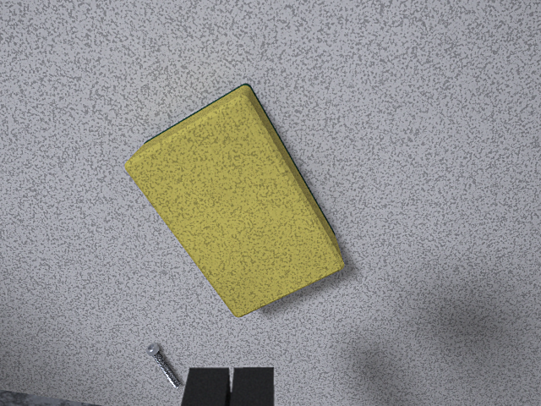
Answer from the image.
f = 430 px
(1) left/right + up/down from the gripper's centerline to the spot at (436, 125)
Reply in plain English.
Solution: For the TCP to aim directly at the spot at (436, 125), the required in-plane correction is 91 millimeters to the right and 28 millimeters up.
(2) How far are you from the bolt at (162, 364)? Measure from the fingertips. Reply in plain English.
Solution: Measured from the fingertips, the bolt at (162, 364) is 191 millimeters away.
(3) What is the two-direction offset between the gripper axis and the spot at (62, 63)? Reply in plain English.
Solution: Pointing the fingers straight at the spot at (62, 63) calls for a shift of 91 millimeters to the left and 58 millimeters up.
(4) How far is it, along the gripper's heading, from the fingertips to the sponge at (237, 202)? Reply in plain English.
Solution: The gripper's remaining advance to be level with the sponge at (237, 202) is 106 millimeters.
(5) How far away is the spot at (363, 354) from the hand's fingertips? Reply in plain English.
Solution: From the fingertips, the distance to the spot at (363, 354) comes to 197 millimeters.
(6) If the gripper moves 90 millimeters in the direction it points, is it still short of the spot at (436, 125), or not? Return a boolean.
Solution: true
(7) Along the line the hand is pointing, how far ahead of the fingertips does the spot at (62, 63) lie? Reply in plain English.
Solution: Measured along the approach axis, the fingertips are short of the spot at (62, 63) by 142 millimeters.
